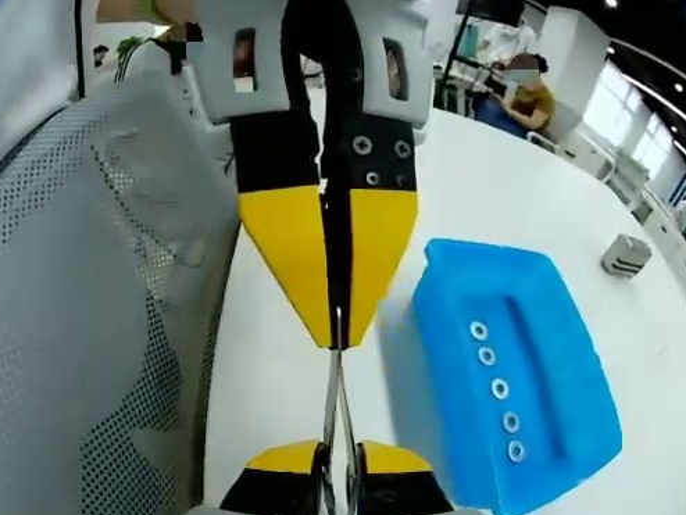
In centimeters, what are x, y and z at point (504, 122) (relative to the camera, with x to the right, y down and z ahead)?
(100.3, -88.2, 150.5)

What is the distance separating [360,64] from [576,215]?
546 millimetres

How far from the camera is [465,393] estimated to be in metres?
0.125

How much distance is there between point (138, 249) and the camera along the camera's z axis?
15.8 centimetres

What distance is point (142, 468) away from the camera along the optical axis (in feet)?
0.340

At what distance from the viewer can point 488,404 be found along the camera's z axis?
15.6 centimetres

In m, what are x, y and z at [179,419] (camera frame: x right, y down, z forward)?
(-0.103, 0.098, 0.141)

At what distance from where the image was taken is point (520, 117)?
144.6cm

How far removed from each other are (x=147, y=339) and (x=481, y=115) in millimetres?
1973

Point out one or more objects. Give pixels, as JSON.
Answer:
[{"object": "tweezers", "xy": [332, 400]}]

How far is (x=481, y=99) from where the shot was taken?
165.3cm

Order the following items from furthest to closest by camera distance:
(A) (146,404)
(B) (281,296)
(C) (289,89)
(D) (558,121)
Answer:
1. (D) (558,121)
2. (B) (281,296)
3. (A) (146,404)
4. (C) (289,89)

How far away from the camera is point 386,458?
0.077 meters

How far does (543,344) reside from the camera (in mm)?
183

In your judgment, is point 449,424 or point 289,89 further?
point 449,424

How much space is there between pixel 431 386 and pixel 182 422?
16.0 centimetres

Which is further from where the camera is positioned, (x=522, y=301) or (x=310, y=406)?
(x=522, y=301)

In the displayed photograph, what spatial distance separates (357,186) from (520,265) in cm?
18.3
